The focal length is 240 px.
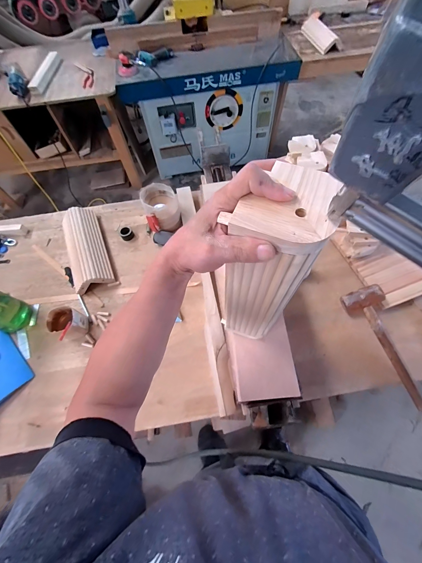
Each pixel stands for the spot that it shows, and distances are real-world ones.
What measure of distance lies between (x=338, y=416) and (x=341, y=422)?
0.099ft

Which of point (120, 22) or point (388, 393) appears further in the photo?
point (120, 22)

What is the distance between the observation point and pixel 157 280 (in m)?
0.29

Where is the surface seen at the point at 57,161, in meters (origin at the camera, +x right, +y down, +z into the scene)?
(-1.064, -0.836, 1.706)

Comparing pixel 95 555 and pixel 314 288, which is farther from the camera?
pixel 314 288

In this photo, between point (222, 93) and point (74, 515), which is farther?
point (222, 93)

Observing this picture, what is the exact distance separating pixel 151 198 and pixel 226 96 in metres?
1.18

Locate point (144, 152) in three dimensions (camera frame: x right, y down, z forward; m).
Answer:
(-0.629, -1.221, 2.312)

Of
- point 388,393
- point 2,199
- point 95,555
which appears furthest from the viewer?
point 2,199

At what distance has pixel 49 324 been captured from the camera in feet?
2.27

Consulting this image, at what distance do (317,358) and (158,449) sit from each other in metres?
0.95

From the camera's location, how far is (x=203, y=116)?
166.8 cm

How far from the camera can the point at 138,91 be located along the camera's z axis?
150.8 centimetres

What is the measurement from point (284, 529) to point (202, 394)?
0.43 m

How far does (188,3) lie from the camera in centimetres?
137.8

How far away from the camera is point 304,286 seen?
32.28 inches

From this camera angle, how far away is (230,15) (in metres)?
1.51

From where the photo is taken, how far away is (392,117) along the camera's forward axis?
0.340ft

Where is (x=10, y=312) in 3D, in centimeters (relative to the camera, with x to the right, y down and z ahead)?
(-62.6, 9.8, 77.3)

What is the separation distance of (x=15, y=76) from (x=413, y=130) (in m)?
2.13

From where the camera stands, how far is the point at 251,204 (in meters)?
0.23

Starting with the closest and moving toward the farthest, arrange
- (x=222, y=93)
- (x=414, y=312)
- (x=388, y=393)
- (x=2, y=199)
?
(x=414, y=312) < (x=388, y=393) < (x=222, y=93) < (x=2, y=199)

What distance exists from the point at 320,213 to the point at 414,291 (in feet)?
2.35
